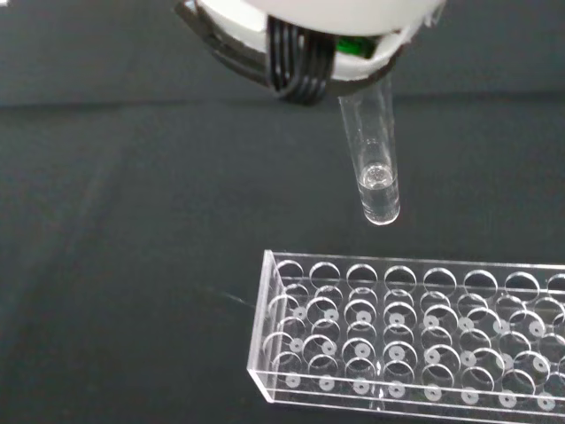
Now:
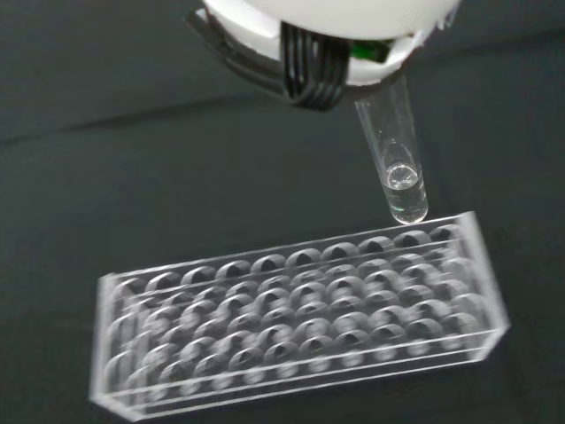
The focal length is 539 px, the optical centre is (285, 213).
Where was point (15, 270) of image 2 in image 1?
[170, 226]
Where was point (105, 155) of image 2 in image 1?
[271, 133]
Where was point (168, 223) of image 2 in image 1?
[324, 212]
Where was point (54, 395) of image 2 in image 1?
[190, 356]
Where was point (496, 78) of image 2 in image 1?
out of view
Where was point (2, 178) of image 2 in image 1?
[169, 136]
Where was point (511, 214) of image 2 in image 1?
out of view
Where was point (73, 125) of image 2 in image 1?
[243, 98]
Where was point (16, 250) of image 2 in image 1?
[173, 207]
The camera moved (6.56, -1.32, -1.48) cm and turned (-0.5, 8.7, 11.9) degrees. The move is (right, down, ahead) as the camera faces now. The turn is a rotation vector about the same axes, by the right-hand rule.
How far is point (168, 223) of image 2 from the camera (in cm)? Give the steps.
In image 1: (324, 212)
Lens distortion: small
Without the rotation = (324, 212) rotated by (0.5, -8.7, -11.9) degrees = (241, 208)
Parallax in x = 241 - 168 = 73 px
Pixels from centre = 241 - 285 = -44 px
Depth = (focal length * move right - pixels from centre * move ahead) / parallax = (539 * 6.56 - (-44) * (-1.48)) / 73 = (3535.84 - 65.12) / 73 = 3470.72 / 73 = 47.5 cm
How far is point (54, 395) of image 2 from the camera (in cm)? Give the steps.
In image 1: (190, 356)
Lens distortion: small
Without the rotation = (190, 356) rotated by (0.5, -8.7, -11.9) degrees = (136, 382)
Parallax in x = 136 - 54 = 82 px
Pixels from centre = 136 - 285 = -149 px
Depth = (focal length * move right - pixels from centre * move ahead) / parallax = (539 * 6.56 - (-149) * (-1.48)) / 82 = (3535.84 - 220.52) / 82 = 3315.32 / 82 = 40.4 cm
